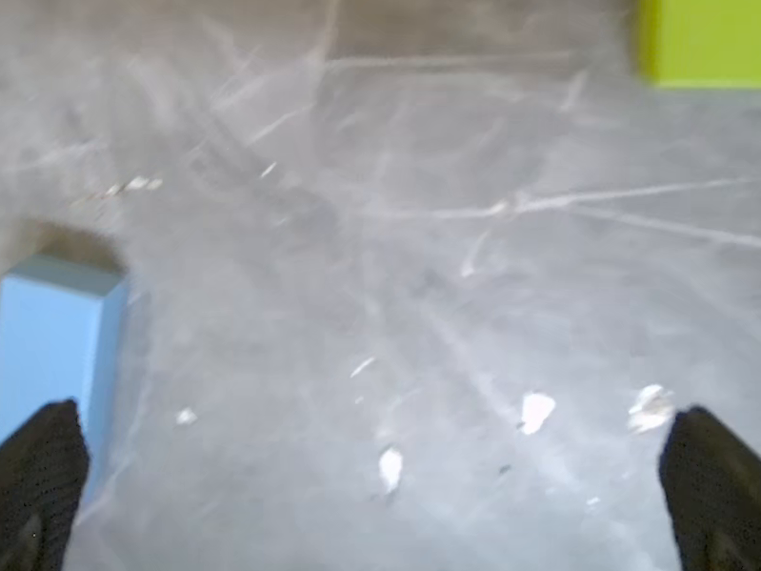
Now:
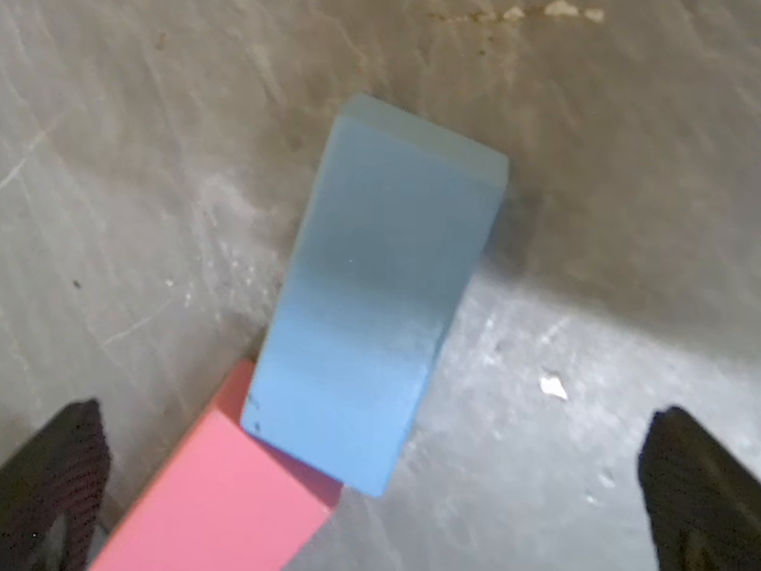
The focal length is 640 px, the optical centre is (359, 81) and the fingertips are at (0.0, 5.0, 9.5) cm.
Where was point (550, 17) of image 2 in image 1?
[132, 189]
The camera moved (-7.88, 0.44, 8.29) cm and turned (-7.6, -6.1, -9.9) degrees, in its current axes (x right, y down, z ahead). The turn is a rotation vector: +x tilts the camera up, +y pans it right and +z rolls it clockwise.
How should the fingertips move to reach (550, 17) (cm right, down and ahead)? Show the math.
Match in image 1: (132, 189)
Lens distortion: small
With the camera's turn undone = (132, 189) rotated by (7.6, 6.1, 9.9) degrees = (200, 68)
Disparity in x = 200 - 550 = -350 px
Pixels from centre = 200 - 359 = -159 px
Depth = (focal length × move right - pixels from centre × move ahead) / disparity = (640 × (-7.88) - (-159) × 8.29) / (-350) = (-5043.2 - (-1318.11)) / (-350) = -3725.09 / (-350) = 10.6 cm
Right of the camera = (x - centre x) × depth / focal length = (550 - 359) × 10.6 / 640 = 3.2 cm
Down from the camera = (y - centre y) × depth / focal length = (17 - 81) × 10.6 / 640 = -1.1 cm
From the fingertips = (right, down, depth) - fingertips = (3.2, -1.1, 10.6) - (0.0, 5.0, 9.5) = (3.2, -6.1, 1.1) cm
Is that point where the fingertips would close? no
